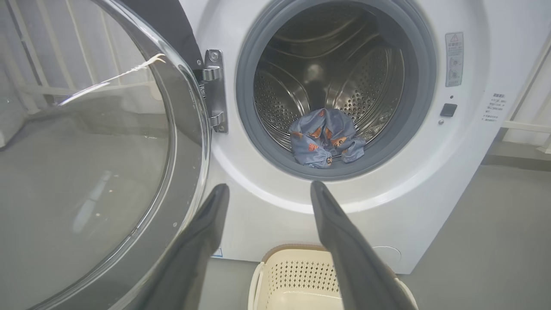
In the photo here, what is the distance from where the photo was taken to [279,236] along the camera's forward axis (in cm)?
53.5

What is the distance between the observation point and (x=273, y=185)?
1.576 feet

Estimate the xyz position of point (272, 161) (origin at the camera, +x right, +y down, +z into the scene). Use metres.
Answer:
(-0.007, -0.005, 0.449)

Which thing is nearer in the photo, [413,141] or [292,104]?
[413,141]

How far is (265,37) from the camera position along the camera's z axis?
0.334 m

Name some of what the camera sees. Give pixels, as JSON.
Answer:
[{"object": "open door", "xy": [86, 150]}]

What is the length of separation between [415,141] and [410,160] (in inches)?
1.64

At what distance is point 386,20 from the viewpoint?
0.317 m

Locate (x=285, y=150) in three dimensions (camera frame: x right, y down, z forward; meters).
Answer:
(0.022, -0.033, 0.490)

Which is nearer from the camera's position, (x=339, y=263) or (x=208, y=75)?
(x=339, y=263)

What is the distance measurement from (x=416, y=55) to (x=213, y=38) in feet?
1.074

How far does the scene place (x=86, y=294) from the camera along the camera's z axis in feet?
0.701

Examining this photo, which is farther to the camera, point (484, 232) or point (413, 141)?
point (484, 232)

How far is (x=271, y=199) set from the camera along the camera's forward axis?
1.594 ft

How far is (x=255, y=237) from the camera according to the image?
54.7 cm

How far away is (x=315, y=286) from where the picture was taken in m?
0.556

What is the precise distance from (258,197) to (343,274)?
413 mm

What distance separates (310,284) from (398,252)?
0.245 metres
